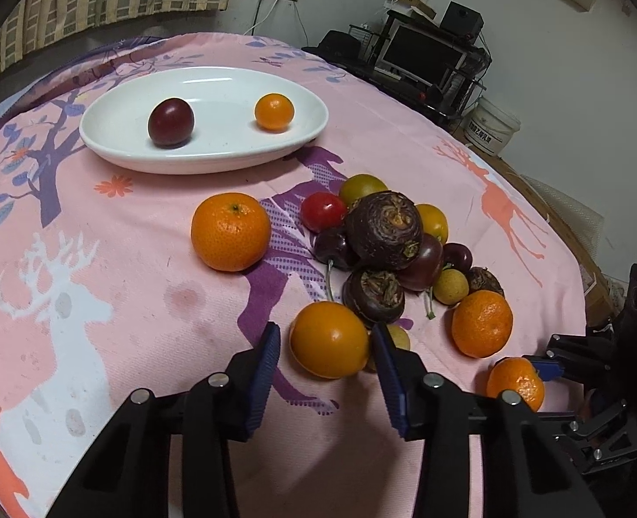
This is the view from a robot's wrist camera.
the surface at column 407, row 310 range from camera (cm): 17
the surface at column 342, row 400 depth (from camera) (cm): 12
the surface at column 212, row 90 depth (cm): 28
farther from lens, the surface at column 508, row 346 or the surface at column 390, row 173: surface at column 390, row 173
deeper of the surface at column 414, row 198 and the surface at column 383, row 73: surface at column 383, row 73
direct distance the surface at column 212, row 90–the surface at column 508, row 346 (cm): 42
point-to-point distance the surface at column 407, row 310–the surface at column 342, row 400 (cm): 8
